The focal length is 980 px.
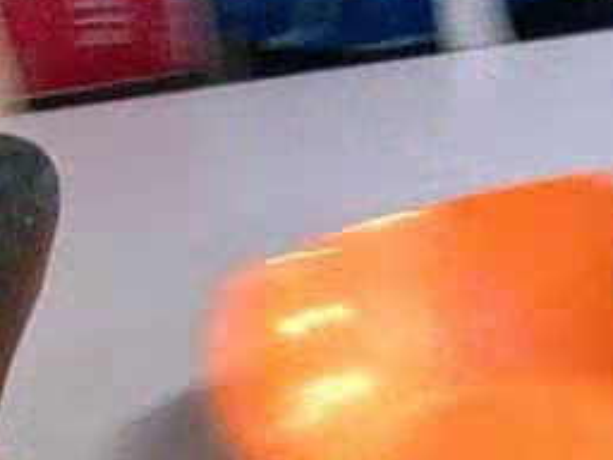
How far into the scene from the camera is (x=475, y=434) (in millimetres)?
330

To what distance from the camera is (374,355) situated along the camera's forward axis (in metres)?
0.338

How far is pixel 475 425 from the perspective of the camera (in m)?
0.333

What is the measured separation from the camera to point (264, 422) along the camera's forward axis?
291 millimetres

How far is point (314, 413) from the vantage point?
1.033ft

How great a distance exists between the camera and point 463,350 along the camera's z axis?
0.346 meters

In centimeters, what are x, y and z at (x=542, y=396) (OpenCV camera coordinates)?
(7.9, 5.5, 33.8)

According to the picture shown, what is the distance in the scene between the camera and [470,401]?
340 mm

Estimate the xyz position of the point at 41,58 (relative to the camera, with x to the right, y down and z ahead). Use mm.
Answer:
(-195, -127, 712)

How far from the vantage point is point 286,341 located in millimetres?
322

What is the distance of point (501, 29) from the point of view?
0.675 m
